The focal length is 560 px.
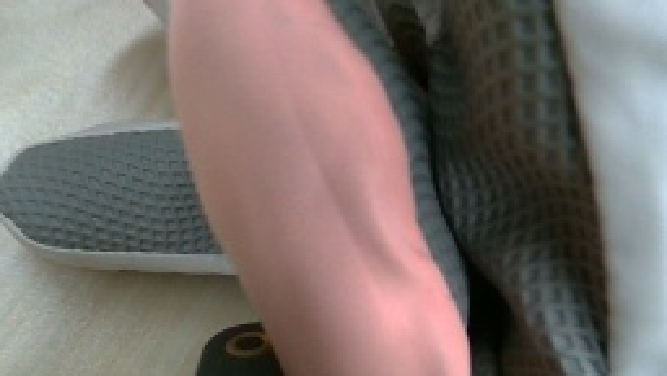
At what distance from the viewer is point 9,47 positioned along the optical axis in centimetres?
11.7

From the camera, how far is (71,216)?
0.319ft

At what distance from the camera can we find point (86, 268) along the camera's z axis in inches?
4.19

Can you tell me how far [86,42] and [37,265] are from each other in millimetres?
47

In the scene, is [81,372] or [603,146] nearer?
[603,146]

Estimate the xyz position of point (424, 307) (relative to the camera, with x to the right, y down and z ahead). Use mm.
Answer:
(9, 12, 57)

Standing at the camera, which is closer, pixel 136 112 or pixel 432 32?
pixel 432 32

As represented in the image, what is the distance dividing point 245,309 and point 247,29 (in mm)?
72

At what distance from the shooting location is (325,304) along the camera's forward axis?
0.06 metres

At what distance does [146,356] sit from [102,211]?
1.14 inches

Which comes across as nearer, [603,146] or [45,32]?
[603,146]

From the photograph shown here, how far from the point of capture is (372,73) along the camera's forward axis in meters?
0.06

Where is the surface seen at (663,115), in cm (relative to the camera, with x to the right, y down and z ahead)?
(3.0, -0.7, 4.8)

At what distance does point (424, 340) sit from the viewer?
2.24 inches

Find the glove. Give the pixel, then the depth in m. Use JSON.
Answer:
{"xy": [346, 270], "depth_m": 0.056}

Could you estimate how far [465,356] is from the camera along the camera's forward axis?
59 millimetres

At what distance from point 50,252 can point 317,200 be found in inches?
2.53

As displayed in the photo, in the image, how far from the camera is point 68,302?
0.341ft
